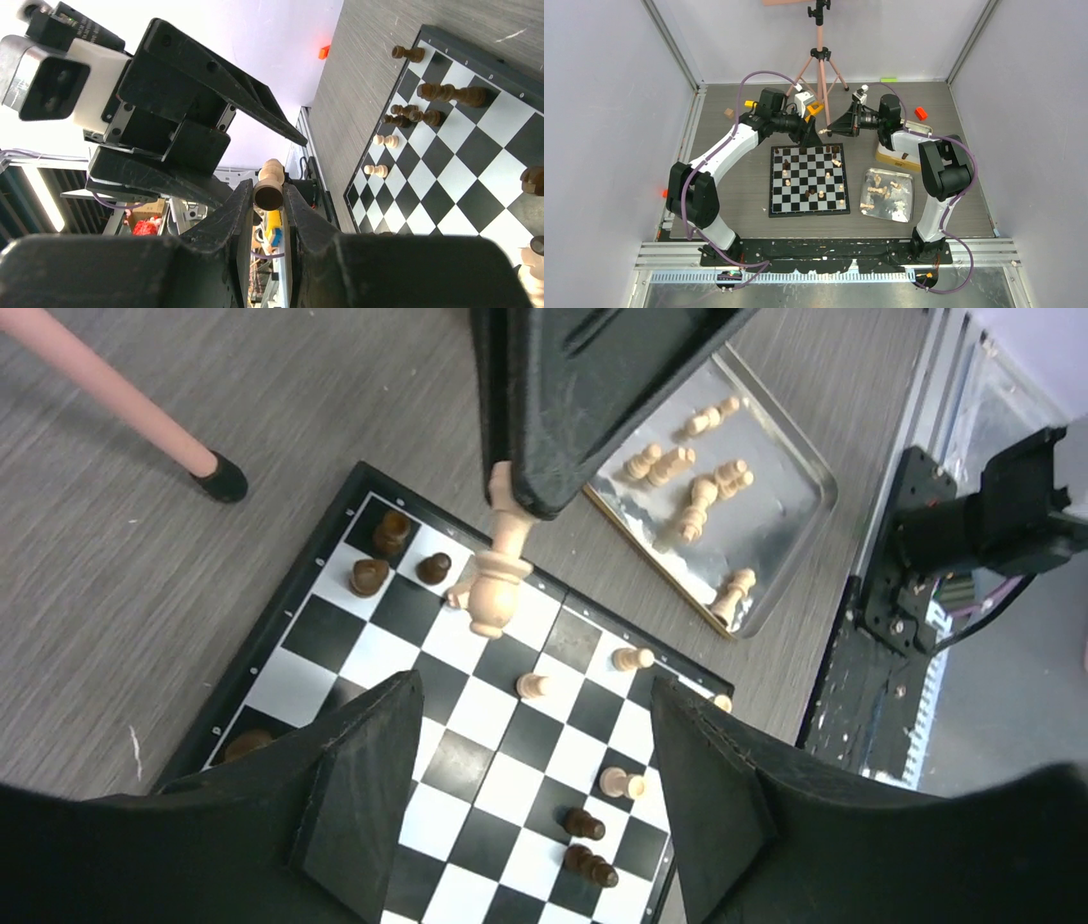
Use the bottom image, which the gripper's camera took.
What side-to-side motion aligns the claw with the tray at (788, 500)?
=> 20.3 cm right or so.
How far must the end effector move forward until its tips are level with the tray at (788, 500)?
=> Something like 28.1 cm.
